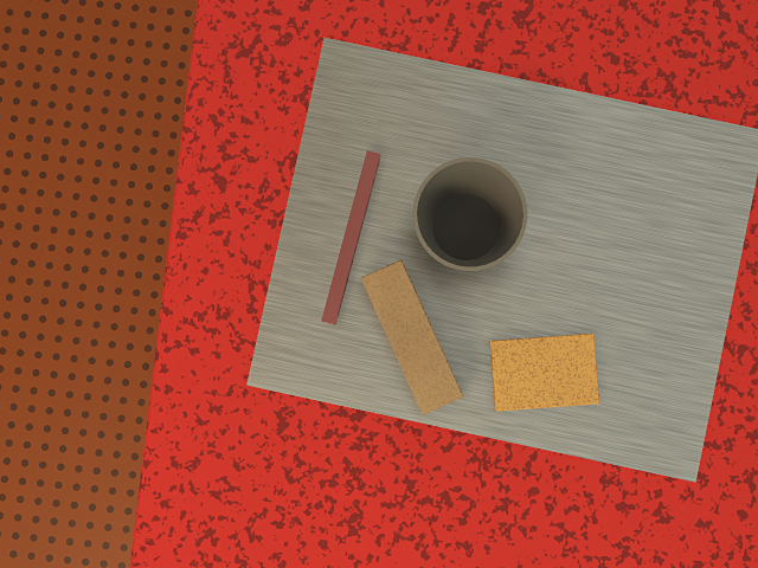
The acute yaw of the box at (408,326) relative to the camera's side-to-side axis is 66 degrees.
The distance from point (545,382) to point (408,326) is 4.6 inches.
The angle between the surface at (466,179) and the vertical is 8 degrees.
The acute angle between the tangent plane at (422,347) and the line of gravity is 90 degrees.
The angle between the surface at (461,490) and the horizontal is 0 degrees.
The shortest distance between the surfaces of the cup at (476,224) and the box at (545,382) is 2.3 inches.
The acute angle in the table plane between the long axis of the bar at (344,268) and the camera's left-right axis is 75 degrees.
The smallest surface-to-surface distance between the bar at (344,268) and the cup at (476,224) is 1.8 inches.
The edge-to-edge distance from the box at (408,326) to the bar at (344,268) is 0.5 inches.
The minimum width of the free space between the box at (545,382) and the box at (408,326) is 1.0 inches.
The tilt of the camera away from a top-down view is 4 degrees.
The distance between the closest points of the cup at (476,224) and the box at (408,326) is 0.9 inches.
